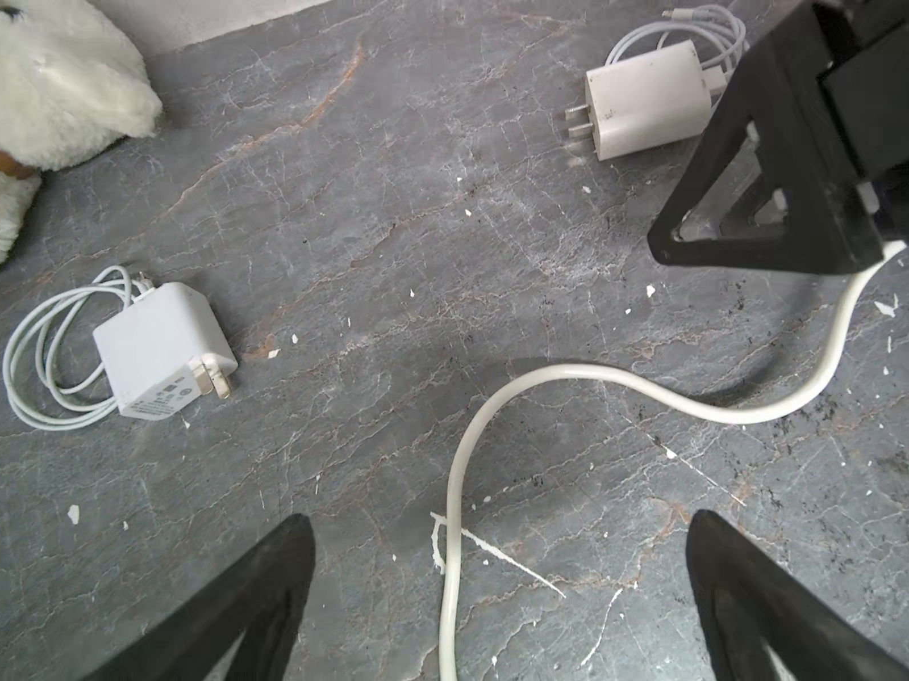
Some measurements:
Which answer, left or right, is the true side of the gripper where the white charger block located at (162, 344) sits in the camera view?
left
If this photo were flipped upside down, would the white charger block located at (162, 344) appear below the plush dog?
no
Is the plush dog in the direction the gripper goes when it moves right in the camera image?
no
